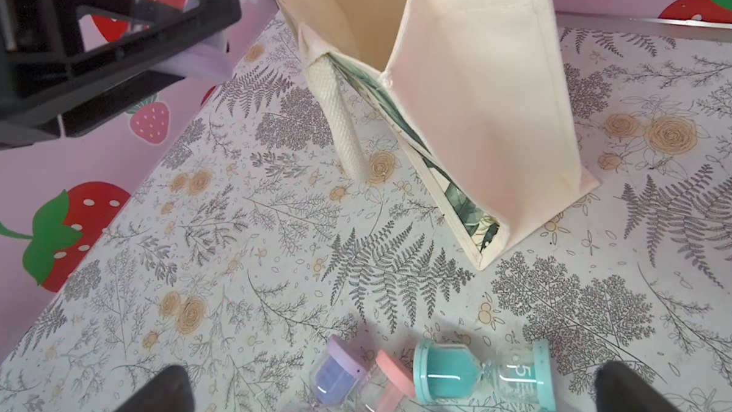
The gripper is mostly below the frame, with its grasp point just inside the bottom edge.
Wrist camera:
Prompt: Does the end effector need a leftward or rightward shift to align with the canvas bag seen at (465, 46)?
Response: right

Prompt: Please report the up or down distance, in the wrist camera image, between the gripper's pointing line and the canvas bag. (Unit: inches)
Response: up by 1.3

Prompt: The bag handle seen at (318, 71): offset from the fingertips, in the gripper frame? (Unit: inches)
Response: left by 1.6, then up by 1.0, then forward by 6.3

